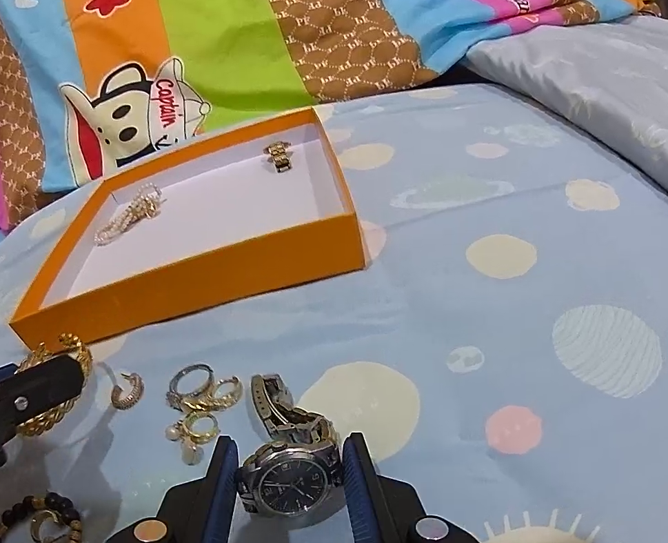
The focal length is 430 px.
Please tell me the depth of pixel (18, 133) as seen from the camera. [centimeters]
Approximately 53.7 centimeters
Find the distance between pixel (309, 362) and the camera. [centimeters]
Approximately 17.0 centimeters
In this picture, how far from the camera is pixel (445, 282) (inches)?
Approximately 7.5 inches
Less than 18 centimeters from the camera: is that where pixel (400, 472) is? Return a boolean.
True
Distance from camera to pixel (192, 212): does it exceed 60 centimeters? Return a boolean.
False
